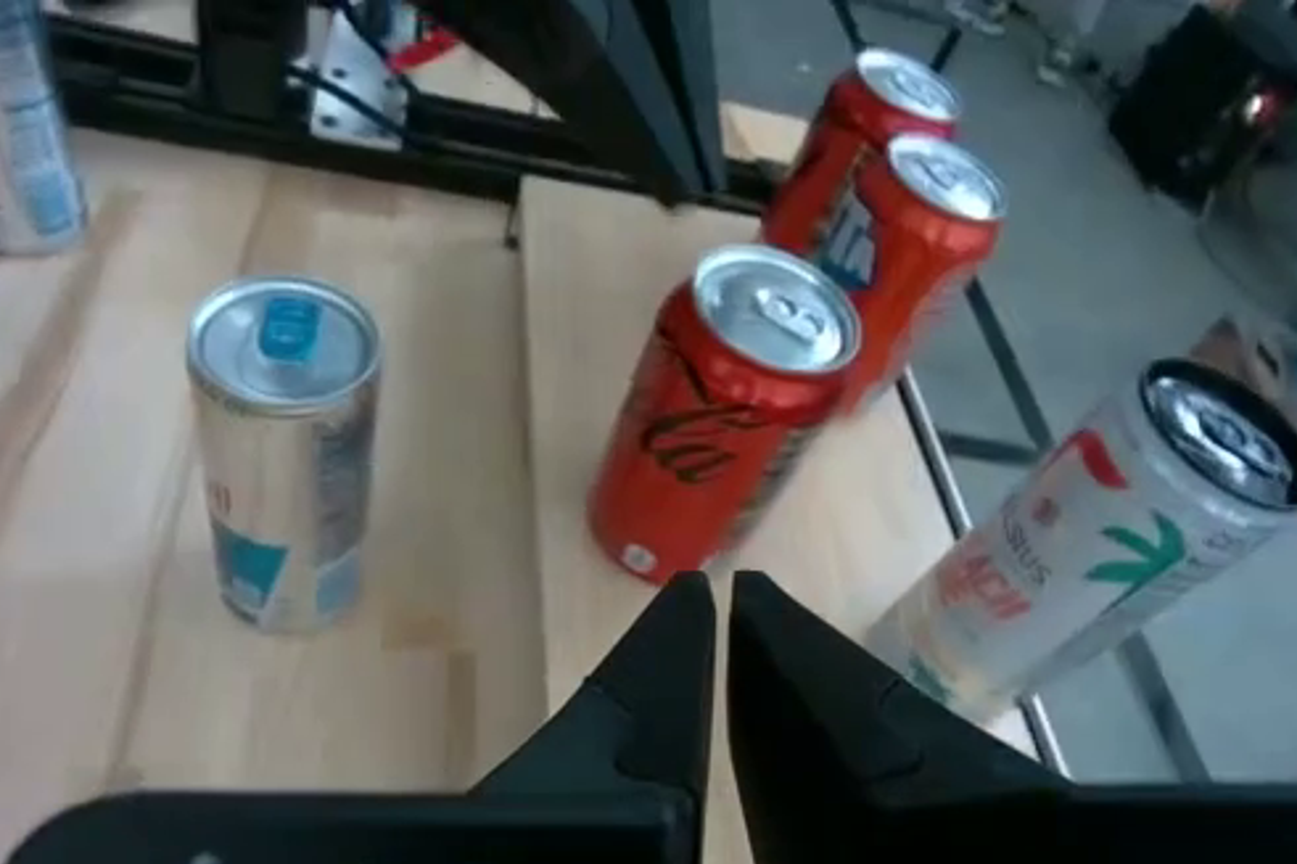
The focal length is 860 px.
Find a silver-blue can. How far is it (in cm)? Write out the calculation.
Pixel: (286, 453)
Endpoints: (202, 455), (373, 455)
Apparent size = 373 - 202 = 171 px
Physical size ≈ 4.8 cm
Distance from the camera = focal length · physical size / apparent size = 860 · 4.8 / 171 = 24.1 cm
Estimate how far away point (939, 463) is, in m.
0.47
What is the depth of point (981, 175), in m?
0.36
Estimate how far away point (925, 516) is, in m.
0.40
